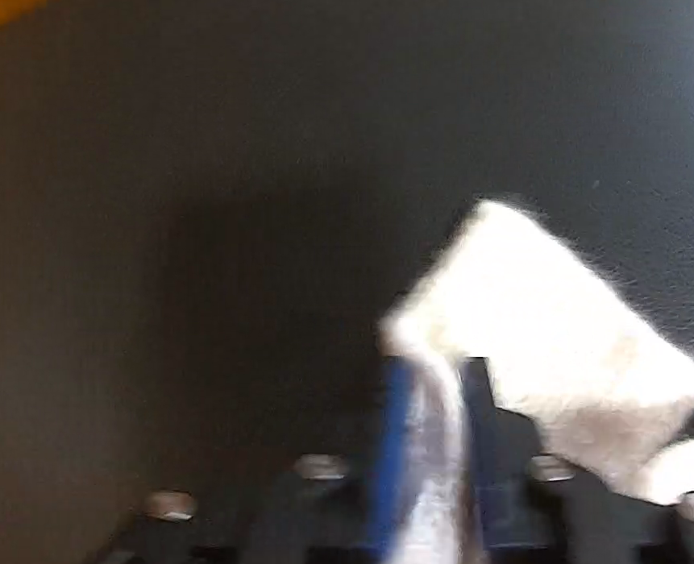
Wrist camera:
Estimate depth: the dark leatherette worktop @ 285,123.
Estimated at 7.5 inches.
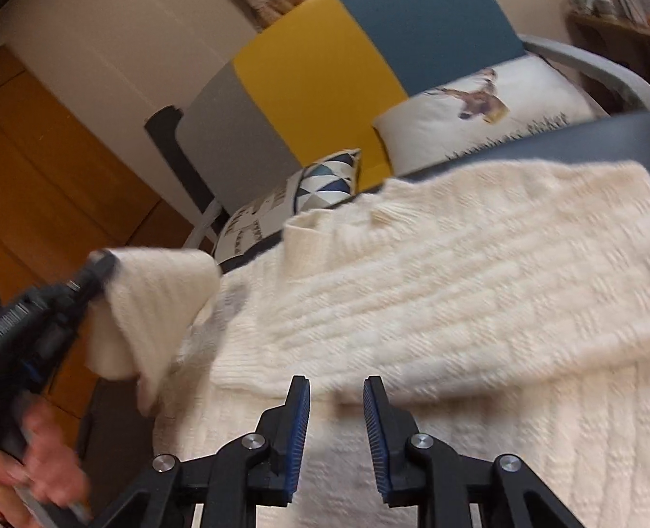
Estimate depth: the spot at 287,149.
Estimated at 34.3 inches.
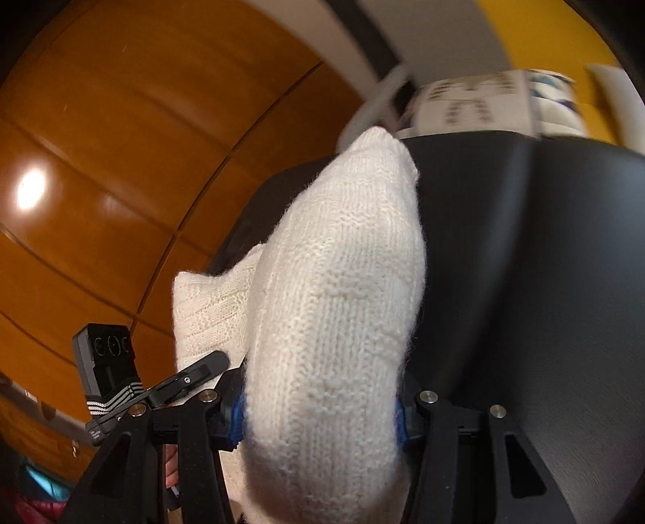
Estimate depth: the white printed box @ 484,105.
Estimated at 13.0 inches.
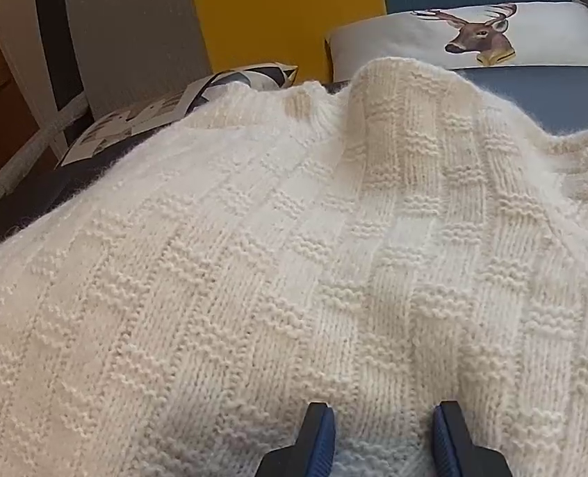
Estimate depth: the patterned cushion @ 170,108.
Estimated at 29.0 inches.
